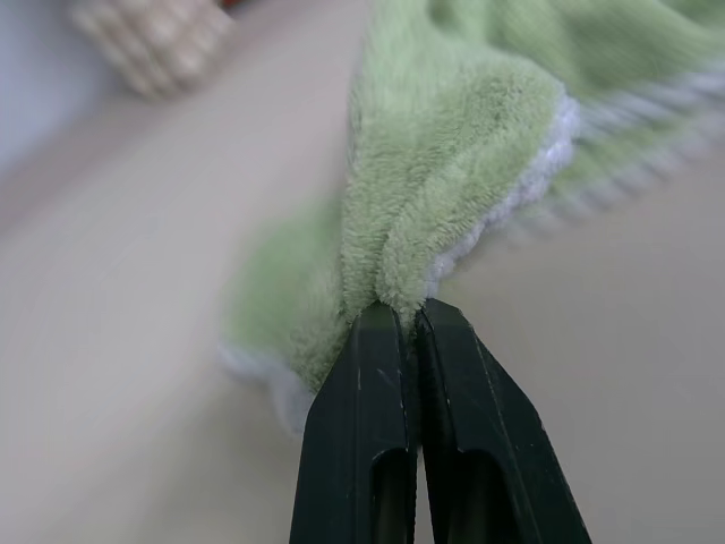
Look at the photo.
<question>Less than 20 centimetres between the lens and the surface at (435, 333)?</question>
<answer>Yes</answer>
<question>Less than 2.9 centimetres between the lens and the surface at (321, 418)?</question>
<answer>No</answer>
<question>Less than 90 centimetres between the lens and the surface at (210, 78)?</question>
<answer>Yes</answer>
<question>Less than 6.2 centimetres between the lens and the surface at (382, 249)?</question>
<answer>No</answer>
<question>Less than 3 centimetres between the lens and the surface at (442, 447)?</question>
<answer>No</answer>
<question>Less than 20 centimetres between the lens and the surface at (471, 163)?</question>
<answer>Yes</answer>
